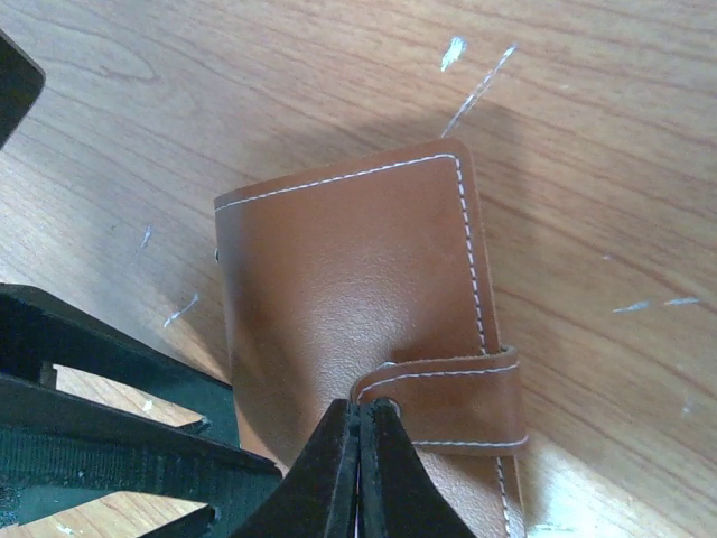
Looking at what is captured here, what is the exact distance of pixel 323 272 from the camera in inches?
4.01

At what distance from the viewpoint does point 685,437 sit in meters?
0.092

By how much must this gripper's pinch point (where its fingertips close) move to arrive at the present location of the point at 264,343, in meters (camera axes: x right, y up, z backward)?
(-0.025, 0.013, -0.017)

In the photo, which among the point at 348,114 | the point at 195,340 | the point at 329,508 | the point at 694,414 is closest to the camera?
the point at 329,508

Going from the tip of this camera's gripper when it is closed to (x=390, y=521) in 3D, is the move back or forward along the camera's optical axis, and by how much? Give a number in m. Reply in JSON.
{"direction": "back", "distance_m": 0.044}

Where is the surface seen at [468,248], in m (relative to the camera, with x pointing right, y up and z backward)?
(0.023, 0.004, -0.091)

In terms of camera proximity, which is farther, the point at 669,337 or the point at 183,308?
the point at 183,308

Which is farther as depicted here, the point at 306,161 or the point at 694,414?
the point at 306,161

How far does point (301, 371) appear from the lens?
4.21 inches

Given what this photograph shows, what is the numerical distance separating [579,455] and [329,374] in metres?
0.061

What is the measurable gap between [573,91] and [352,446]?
8.9cm

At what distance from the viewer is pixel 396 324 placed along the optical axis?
0.096 metres

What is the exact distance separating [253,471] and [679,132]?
0.116 metres

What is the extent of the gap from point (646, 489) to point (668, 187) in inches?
2.59

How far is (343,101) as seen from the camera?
122 millimetres

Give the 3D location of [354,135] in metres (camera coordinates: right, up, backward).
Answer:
(-0.001, 0.036, -0.121)

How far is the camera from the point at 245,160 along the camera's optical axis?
0.138m

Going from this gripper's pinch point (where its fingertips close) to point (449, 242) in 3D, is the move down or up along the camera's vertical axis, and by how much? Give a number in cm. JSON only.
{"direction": "up", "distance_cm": 3.8}

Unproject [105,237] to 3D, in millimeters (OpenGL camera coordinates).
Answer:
(-98, 12, -168)

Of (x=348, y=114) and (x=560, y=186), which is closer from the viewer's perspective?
(x=560, y=186)

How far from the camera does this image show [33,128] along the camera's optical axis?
18.5cm

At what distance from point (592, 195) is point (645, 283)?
22mm

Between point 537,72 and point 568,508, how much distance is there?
4.04 inches

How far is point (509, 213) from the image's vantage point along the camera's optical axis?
105 millimetres

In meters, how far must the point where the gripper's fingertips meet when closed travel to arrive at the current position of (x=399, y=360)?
0.014

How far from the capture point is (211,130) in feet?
0.470

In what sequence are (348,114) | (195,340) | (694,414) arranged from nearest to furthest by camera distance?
(694,414) < (348,114) < (195,340)
